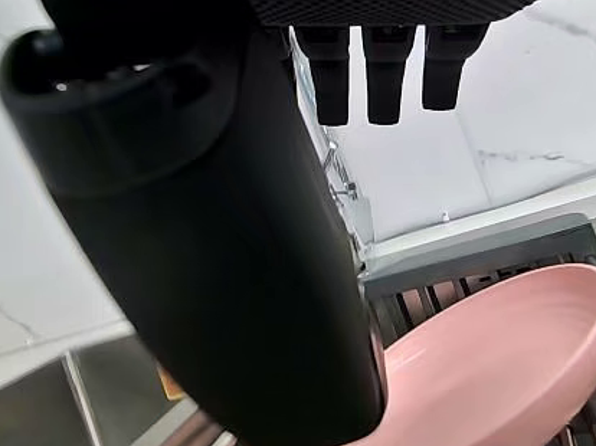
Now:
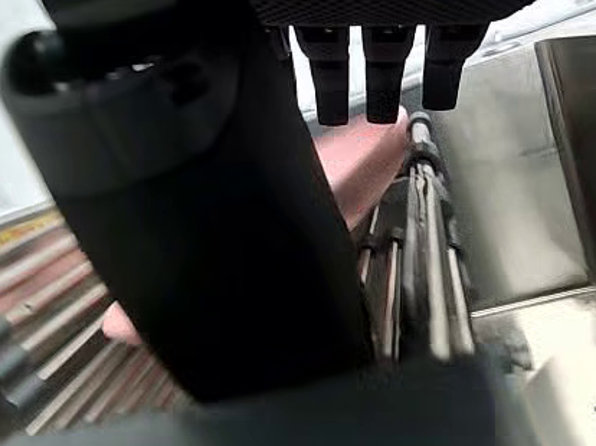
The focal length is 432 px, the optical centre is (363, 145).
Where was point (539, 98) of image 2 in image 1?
out of view
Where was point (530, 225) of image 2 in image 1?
out of view
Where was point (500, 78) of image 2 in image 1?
out of view
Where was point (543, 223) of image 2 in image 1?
out of view
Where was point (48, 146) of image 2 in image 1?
on the gripper
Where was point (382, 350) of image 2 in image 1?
out of view
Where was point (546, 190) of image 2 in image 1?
out of view
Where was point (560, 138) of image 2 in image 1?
out of view
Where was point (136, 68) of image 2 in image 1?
on the gripper
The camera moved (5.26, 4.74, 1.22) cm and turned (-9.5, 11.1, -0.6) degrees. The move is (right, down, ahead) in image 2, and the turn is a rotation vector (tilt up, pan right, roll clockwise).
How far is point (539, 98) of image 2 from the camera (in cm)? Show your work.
Match in image 1: out of view, so can't triangulate
Estimated depth ~ 30.4 cm
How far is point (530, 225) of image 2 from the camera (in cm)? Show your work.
Match in image 1: out of view, so can't triangulate
Estimated depth ~ 33.0 cm
